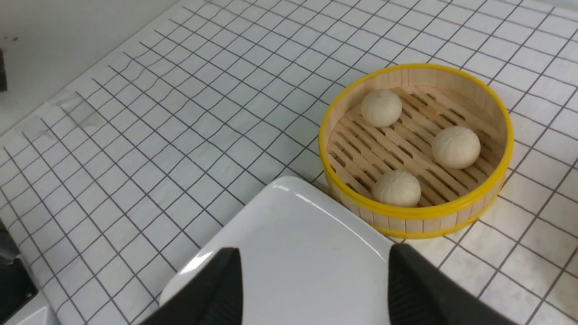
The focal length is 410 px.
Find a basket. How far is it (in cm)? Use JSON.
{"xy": [448, 99], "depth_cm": 53.9}
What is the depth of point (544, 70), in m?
0.562
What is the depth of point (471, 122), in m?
0.510
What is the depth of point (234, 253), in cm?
11.2
